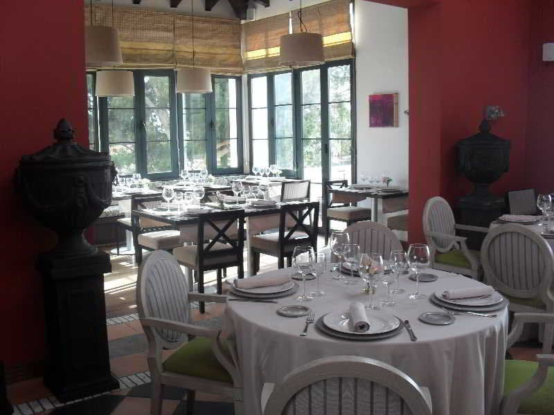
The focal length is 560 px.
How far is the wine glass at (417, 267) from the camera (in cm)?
246.1
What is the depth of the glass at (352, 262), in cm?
265.9
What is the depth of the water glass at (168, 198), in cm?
539.0
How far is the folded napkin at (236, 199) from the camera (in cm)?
586.6
